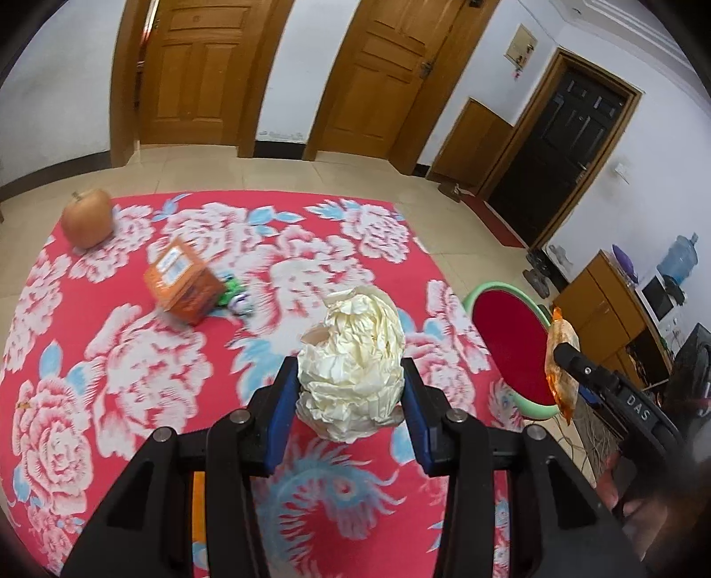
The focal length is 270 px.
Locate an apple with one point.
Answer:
(87, 218)

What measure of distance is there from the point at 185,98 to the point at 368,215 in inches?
70.90

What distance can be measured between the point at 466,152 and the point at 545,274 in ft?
4.283

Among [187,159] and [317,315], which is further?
[187,159]

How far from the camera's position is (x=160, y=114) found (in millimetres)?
1197

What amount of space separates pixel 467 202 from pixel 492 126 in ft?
2.641

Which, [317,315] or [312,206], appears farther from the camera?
[312,206]

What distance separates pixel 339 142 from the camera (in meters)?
1.936

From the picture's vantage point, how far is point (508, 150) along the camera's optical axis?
6.947 feet

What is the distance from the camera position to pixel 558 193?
1.850m

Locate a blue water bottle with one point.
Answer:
[678,262]

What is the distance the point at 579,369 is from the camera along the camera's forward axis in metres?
0.145

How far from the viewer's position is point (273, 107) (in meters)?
1.327

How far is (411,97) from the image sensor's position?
1.797m

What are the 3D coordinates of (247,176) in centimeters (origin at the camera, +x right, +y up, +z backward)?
(-60.6, 68.1, -139.0)

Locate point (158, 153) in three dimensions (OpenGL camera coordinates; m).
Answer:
(-1.286, 0.938, -1.295)

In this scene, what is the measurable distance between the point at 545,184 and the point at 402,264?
2.587 meters

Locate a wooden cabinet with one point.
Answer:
(609, 303)

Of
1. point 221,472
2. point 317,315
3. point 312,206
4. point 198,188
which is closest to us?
point 221,472

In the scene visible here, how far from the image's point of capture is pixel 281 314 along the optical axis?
24.3 cm
